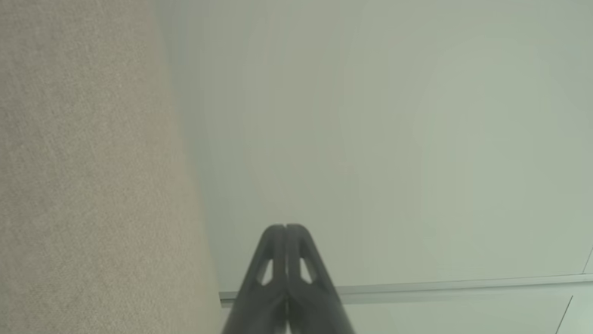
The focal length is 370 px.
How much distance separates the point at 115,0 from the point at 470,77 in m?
0.557

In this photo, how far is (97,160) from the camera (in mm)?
244

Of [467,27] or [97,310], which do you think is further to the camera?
[467,27]

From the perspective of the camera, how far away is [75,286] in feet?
0.680

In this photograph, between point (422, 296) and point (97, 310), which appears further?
point (422, 296)

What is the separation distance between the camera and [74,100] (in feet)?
0.744

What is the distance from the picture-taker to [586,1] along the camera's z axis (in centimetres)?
58.8

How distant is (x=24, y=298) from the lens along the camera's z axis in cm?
17.0

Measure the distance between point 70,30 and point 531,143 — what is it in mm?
723

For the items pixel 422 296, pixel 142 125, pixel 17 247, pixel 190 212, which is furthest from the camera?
pixel 422 296

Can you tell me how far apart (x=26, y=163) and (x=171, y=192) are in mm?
195

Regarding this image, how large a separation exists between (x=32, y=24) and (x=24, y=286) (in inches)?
5.39

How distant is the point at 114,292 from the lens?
244mm

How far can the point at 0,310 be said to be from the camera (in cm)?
15.6

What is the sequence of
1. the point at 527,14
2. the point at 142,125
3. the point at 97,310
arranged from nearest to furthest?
the point at 97,310, the point at 142,125, the point at 527,14

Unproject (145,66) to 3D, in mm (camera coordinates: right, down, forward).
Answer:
(-140, -92, 351)

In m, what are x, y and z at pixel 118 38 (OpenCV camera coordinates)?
(-0.141, -0.101, 0.299)

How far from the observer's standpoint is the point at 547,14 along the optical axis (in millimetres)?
599

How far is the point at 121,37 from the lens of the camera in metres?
0.305

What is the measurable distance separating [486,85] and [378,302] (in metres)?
0.530

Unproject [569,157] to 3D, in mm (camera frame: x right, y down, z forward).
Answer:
(506, -18, 683)

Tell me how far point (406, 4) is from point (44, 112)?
0.563 meters
